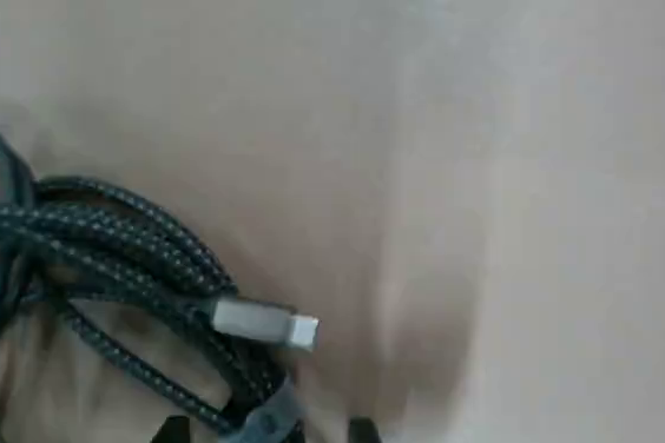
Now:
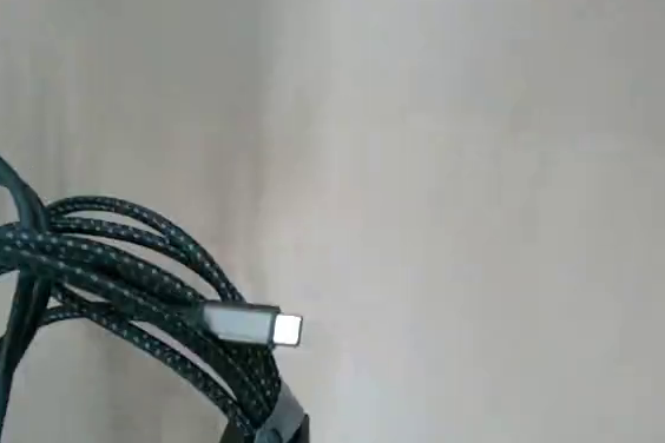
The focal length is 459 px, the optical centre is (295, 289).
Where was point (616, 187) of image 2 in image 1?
out of view
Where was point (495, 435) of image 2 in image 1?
out of view
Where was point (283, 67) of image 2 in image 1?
[506, 109]
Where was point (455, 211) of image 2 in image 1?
out of view
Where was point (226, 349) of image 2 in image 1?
moved
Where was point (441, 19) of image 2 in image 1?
out of view
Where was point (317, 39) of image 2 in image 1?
[588, 49]
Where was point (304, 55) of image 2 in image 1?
[555, 84]
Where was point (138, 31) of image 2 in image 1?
[209, 41]
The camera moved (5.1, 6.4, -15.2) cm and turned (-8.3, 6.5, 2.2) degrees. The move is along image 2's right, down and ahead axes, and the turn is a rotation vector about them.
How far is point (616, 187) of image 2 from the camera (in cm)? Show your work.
Same point in image 1: out of view, so can't triangulate
Depth: about 30.6 cm
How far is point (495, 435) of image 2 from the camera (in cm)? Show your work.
Same point in image 1: out of view, so can't triangulate
Depth: about 35.5 cm
